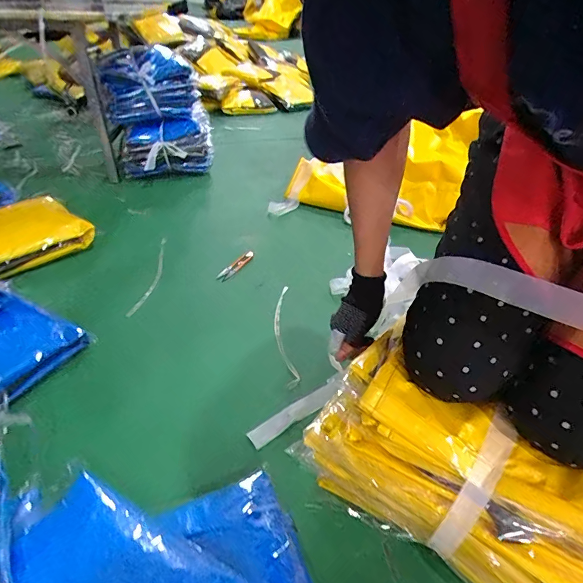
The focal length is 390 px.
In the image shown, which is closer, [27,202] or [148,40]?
[27,202]

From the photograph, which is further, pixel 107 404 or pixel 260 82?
pixel 260 82

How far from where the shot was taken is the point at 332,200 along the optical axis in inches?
47.34

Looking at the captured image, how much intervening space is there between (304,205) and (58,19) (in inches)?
40.55

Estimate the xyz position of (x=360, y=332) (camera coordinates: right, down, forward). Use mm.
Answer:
(91, 55, 516)

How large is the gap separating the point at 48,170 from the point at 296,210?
0.957 m

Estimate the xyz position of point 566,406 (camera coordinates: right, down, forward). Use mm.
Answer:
(235, 98, 331)

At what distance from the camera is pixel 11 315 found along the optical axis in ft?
2.204

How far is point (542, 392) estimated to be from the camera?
0.349m

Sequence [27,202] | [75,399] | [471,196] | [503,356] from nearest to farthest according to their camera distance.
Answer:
[503,356] → [471,196] → [75,399] → [27,202]

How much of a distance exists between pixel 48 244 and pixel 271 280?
0.514 m

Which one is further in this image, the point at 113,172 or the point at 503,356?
the point at 113,172

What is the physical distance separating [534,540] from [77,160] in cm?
171.3

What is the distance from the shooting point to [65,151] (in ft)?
5.029

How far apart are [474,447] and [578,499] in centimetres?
8.7

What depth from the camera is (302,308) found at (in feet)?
2.711

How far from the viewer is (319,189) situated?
1197 mm

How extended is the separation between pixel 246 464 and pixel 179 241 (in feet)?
2.172

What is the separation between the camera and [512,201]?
39.3 cm

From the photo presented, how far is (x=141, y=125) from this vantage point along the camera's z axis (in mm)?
1242

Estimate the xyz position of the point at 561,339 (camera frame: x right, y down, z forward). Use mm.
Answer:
(247, 44, 355)

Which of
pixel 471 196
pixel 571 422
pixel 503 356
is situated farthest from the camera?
pixel 471 196

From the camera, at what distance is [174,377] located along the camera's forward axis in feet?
2.294
